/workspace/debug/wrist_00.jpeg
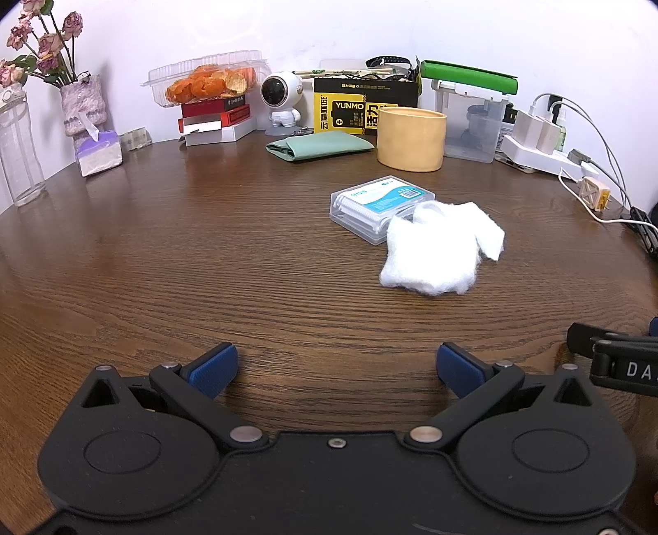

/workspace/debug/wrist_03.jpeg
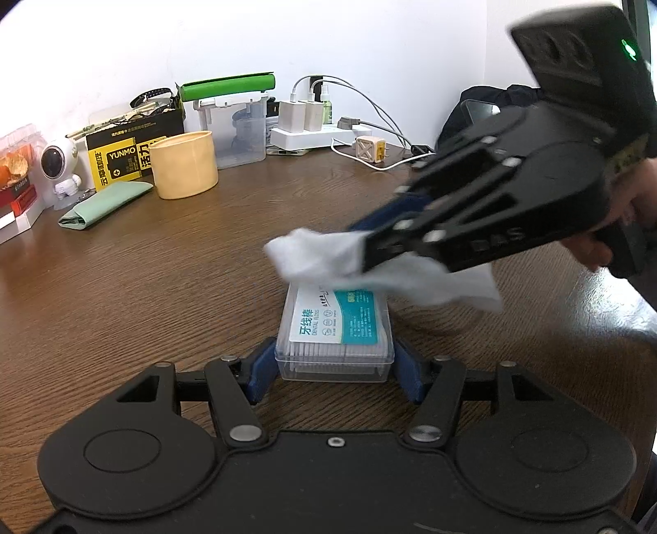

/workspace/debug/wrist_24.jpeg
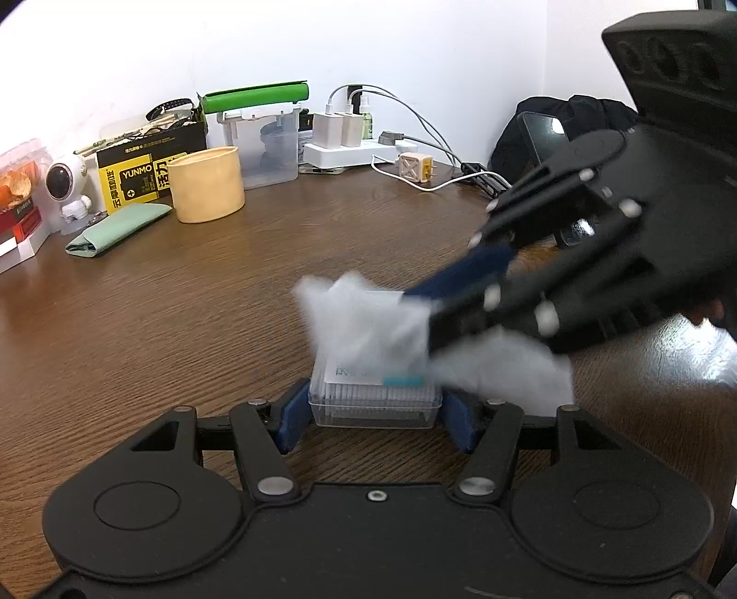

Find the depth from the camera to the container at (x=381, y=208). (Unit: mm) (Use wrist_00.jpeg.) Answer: Depth: 236 mm.
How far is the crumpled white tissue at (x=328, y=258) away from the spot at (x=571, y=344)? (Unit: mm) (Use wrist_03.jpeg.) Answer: Roughly 179 mm.
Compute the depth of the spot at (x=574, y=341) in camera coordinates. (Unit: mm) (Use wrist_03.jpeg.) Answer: Estimated at 166 mm.
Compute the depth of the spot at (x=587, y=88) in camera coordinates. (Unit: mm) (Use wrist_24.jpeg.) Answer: The depth is 731 mm.
